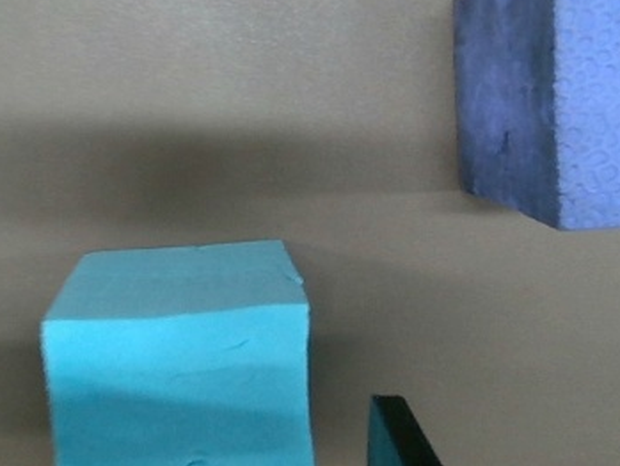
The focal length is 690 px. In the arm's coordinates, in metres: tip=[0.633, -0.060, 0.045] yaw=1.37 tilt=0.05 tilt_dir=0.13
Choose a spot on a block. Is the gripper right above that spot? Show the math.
Block: at (176, 347)
Spot straight below the gripper: (168, 410)
Offset right in the image ~ 0.002 m
Offset up in the image ~ 0.018 m
Image right, in the arm's axes = (cos(yaw), sin(yaw)) = (cos(1.37), sin(1.37)) = (0.199, 0.980)
Image up, in the arm's axes = (-sin(yaw), cos(yaw)) = (-0.980, 0.199)
Move = offset right * image right + offset up * image up = 0.002 * (0.199, 0.980) + 0.018 * (-0.980, 0.199) = (-0.017, 0.006) m
Goal = tip + move = (0.633, -0.060) + (-0.017, 0.006) = (0.616, -0.054) m
Distance to move = sqrt((-0.017)**2 + 0.006**2) = 0.018 m
Lined up (within 0.02 m)? 0.018 < 0.02, so yes
